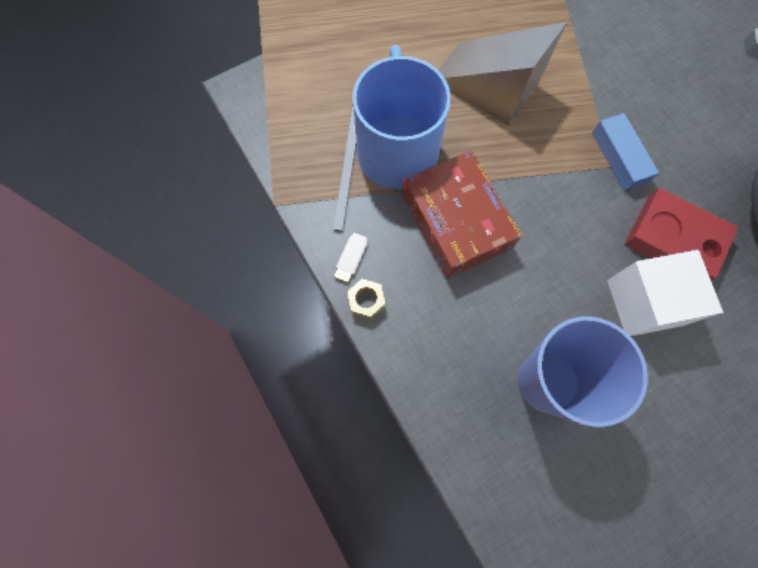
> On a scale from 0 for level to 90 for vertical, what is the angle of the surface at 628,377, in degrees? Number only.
83
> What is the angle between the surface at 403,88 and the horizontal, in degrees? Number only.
90
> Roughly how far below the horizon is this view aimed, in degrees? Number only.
74
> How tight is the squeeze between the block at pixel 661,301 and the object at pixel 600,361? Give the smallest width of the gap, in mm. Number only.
53
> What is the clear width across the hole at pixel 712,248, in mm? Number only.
18
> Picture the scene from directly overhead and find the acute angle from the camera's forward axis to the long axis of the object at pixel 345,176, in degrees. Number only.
7
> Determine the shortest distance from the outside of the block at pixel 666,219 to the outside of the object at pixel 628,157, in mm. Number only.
14
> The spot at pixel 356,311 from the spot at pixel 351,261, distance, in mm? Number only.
54
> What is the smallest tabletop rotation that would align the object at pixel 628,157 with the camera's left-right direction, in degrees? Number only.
70
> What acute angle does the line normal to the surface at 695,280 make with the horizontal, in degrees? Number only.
90
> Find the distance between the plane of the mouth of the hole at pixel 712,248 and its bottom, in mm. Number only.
12
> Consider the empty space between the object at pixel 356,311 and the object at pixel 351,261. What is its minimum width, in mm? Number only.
10
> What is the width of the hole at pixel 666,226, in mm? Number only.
30
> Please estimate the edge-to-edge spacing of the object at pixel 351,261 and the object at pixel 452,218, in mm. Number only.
53
